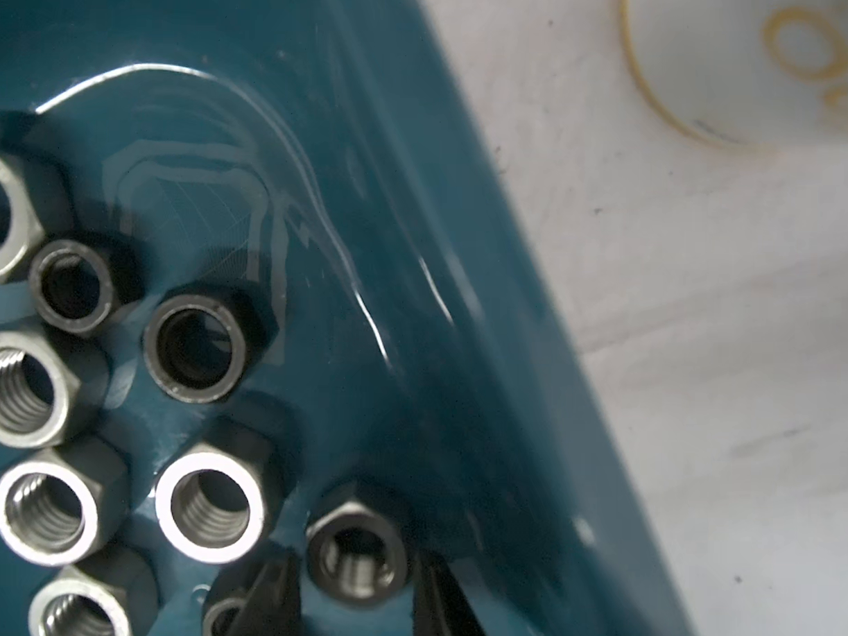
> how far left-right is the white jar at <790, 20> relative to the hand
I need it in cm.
Close to 4.6 cm right.
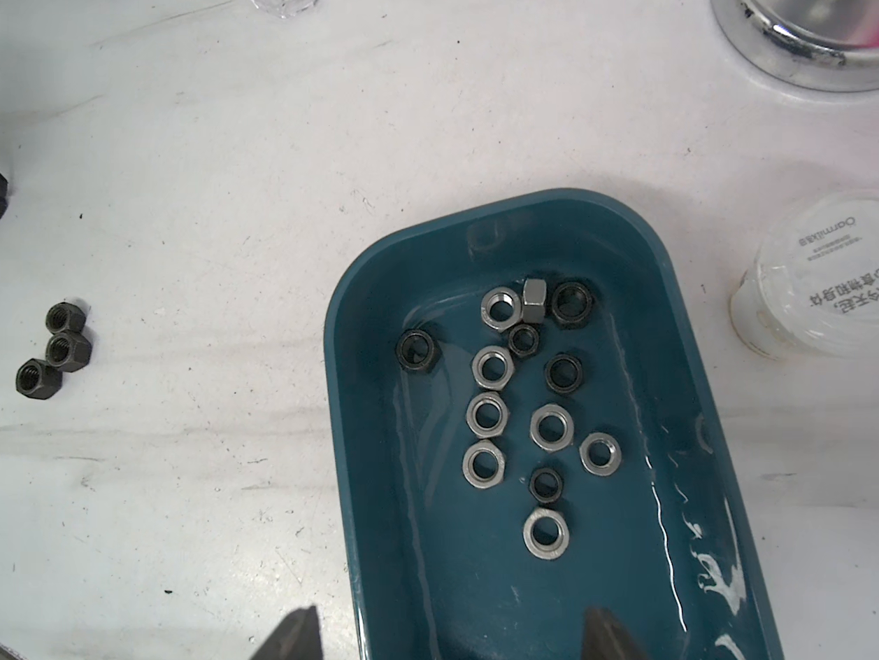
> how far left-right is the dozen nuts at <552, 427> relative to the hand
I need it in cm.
Close to 5.3 cm right.
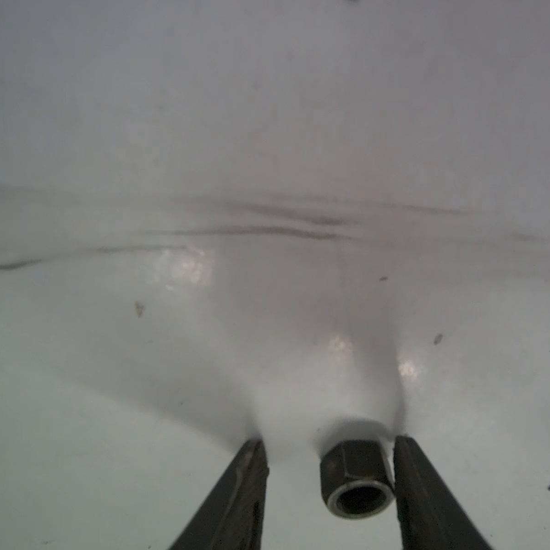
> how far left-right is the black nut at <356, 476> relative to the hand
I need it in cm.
Close to 1.1 cm right.
